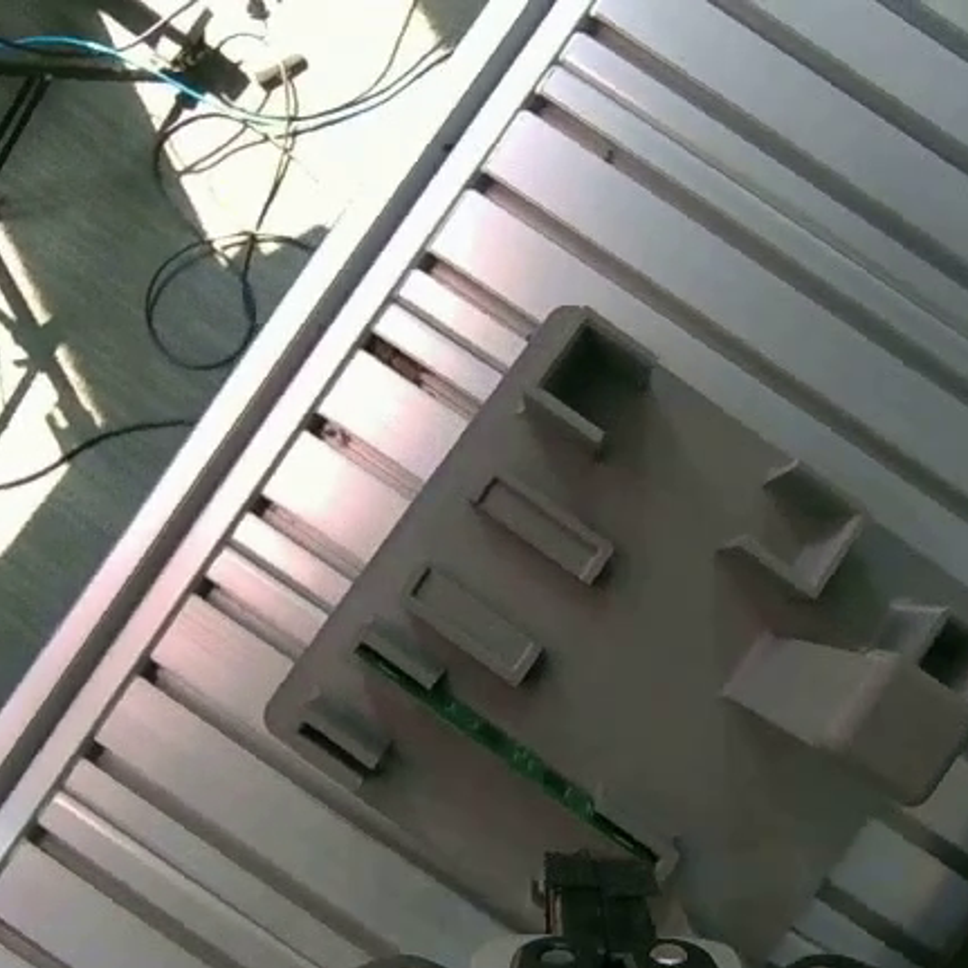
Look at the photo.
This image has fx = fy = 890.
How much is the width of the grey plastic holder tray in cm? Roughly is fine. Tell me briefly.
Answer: roughly 21 cm
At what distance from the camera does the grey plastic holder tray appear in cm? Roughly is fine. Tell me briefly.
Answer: Looks like 35 cm.
